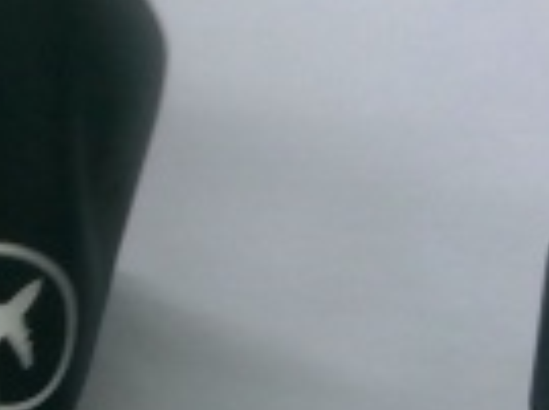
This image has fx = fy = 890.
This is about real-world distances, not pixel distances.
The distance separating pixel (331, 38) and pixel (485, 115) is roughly 4.5 cm.
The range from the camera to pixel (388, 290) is 18.1 cm.
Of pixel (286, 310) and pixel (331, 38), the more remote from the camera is pixel (331, 38).
